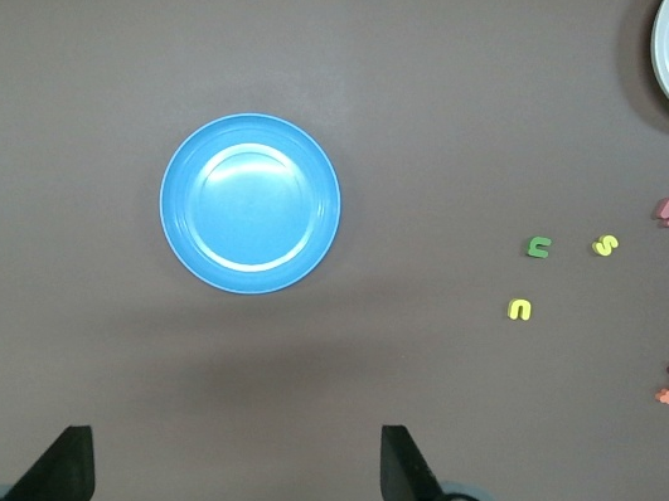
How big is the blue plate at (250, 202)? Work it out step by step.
Actual span ≈ 19.6 cm
Edge pixels: (250, 113), (250, 292)
Span in the image = 292 − 113 = 179 px
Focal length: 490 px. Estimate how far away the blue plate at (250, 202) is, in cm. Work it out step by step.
Distance from the camera = focal length × actual span ÷ span in the image = 490 × 19.6 ÷ 179 = 53.7 cm
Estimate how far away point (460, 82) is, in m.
0.545
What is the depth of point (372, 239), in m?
0.564
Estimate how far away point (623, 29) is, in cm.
54.1
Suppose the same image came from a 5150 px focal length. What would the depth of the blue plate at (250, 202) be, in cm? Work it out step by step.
Distance from the camera = focal length × actual span ÷ span in the image = 5150 × 19.6 ÷ 179 = 563.9 cm
